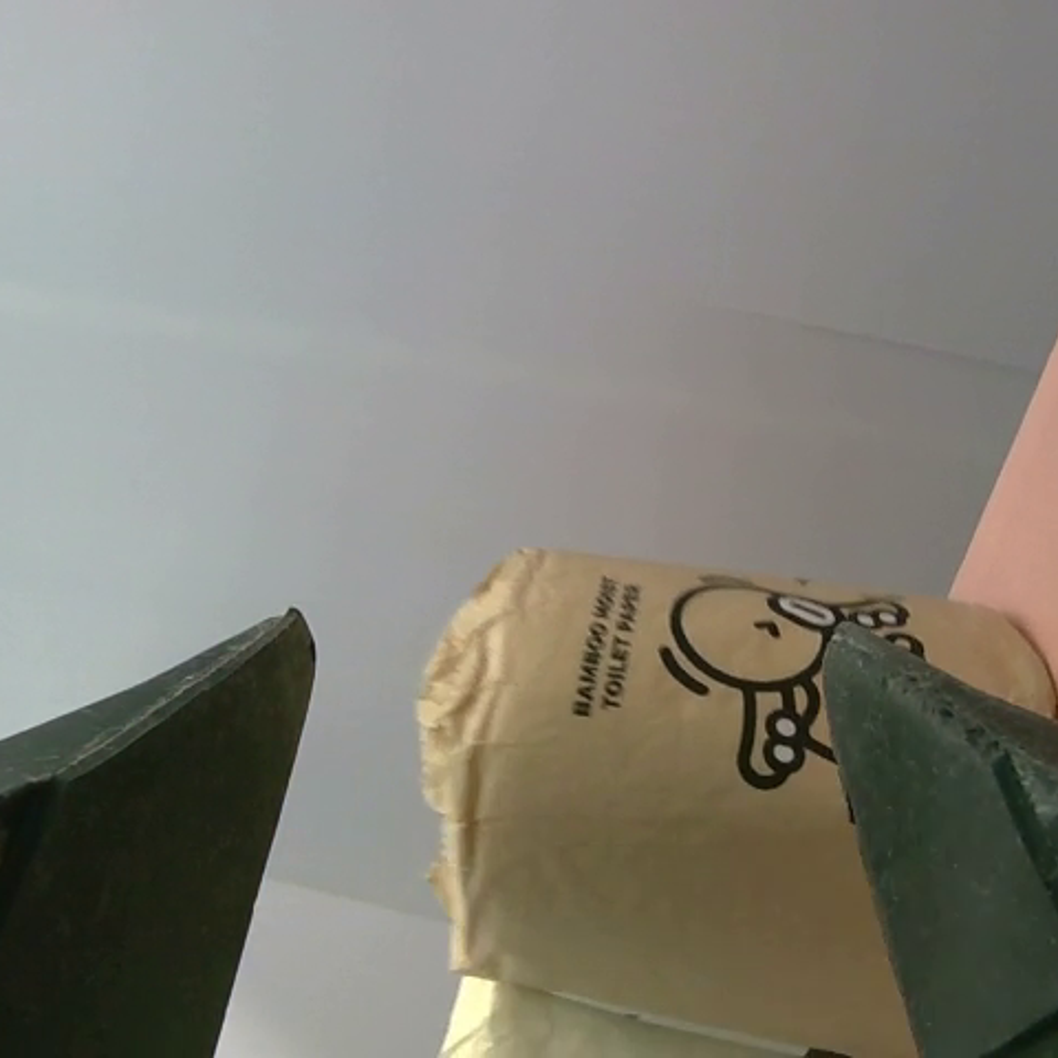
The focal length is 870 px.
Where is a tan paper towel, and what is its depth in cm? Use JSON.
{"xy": [649, 854], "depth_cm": 16.8}
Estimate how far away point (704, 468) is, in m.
0.386
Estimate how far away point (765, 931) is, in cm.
16.8
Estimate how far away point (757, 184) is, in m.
0.323
